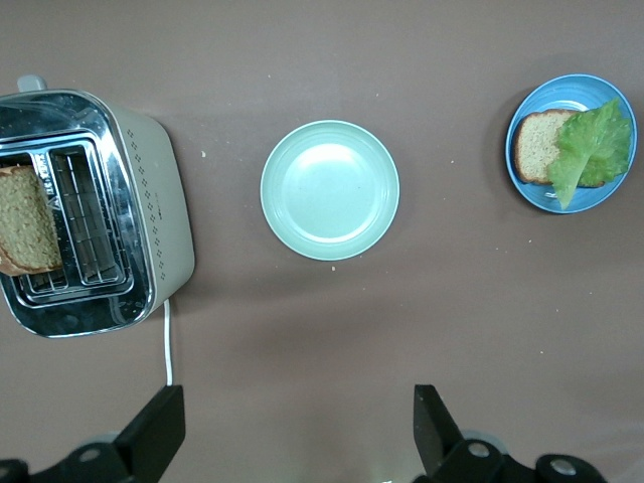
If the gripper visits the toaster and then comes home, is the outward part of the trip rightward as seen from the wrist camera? no
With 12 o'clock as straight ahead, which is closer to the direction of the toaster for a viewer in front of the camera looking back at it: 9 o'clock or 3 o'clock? 3 o'clock
